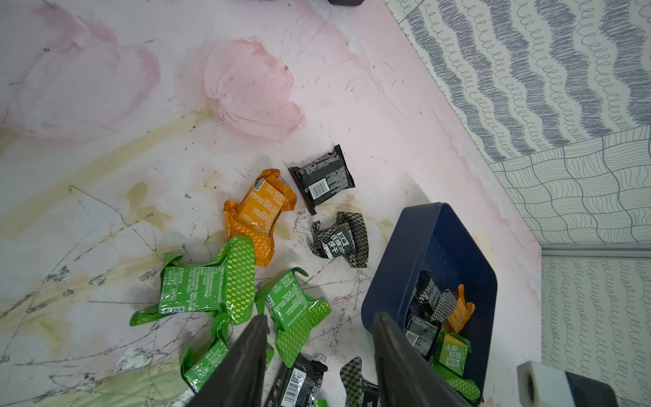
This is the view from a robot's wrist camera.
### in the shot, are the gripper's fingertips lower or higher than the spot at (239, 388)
Higher

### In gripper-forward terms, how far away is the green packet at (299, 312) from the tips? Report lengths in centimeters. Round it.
Approx. 8cm

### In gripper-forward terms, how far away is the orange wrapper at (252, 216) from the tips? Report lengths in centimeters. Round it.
Approx. 11cm

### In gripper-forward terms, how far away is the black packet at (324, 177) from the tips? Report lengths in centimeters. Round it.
Approx. 18cm

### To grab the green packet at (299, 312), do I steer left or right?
Left

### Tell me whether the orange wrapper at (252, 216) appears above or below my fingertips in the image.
Above

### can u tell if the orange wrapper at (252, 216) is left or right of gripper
Left

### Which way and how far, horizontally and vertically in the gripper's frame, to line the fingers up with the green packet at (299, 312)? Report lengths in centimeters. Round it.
2cm to the left; 10cm down

